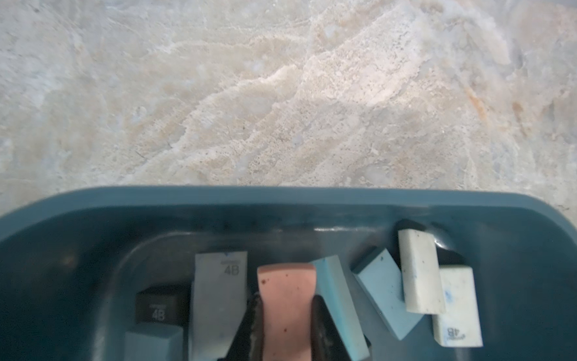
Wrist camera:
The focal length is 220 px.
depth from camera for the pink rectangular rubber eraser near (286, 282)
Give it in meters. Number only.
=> 0.09
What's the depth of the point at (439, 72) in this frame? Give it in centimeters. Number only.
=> 18
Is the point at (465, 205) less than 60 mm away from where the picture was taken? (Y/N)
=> N
